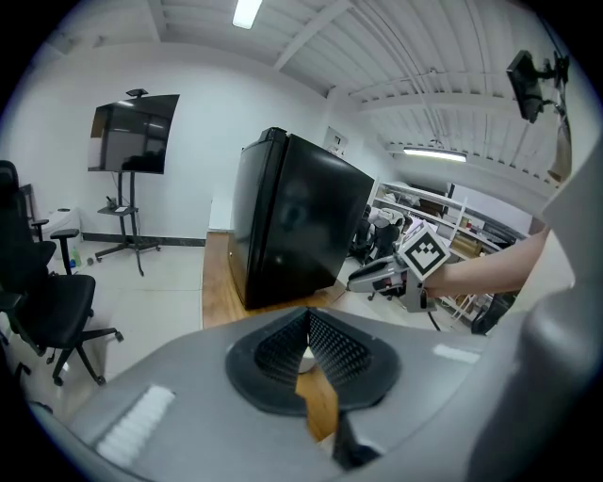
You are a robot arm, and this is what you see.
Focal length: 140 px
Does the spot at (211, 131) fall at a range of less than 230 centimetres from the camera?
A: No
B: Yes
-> B
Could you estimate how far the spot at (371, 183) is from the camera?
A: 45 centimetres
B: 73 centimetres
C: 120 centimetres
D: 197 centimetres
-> A
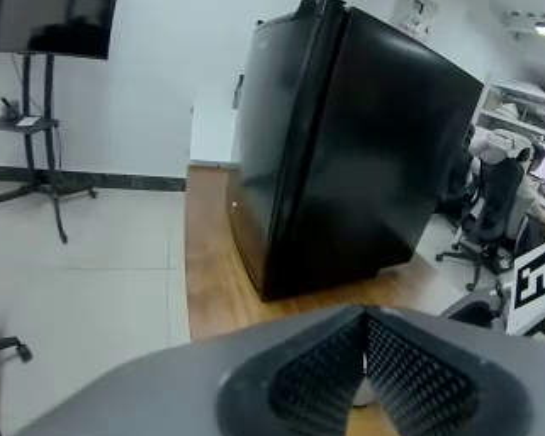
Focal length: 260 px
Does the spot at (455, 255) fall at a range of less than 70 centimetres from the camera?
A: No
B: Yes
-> A
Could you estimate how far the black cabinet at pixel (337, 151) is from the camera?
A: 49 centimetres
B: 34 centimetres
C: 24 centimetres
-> B
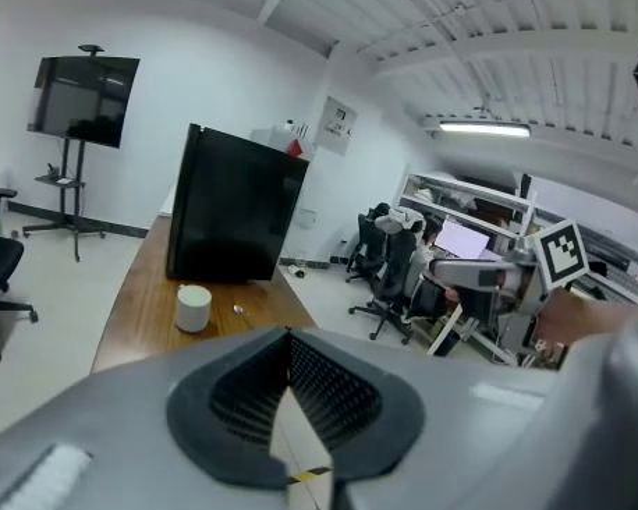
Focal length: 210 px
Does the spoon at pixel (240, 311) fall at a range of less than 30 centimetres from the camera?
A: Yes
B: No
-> B
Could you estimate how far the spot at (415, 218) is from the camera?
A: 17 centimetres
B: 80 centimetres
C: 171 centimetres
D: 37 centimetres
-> C
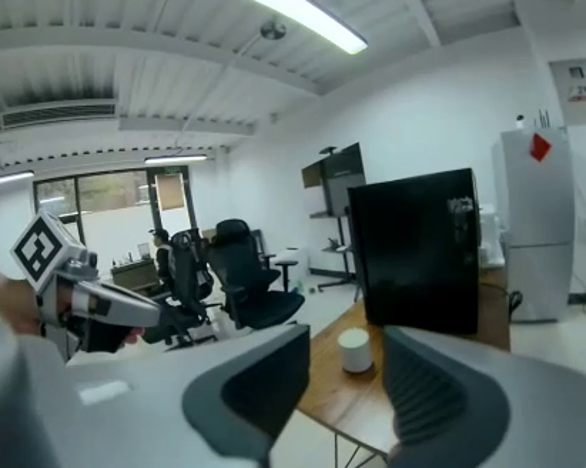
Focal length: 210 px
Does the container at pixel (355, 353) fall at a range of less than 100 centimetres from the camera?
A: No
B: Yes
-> B
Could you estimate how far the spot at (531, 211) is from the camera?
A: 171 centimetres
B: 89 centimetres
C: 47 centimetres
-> B
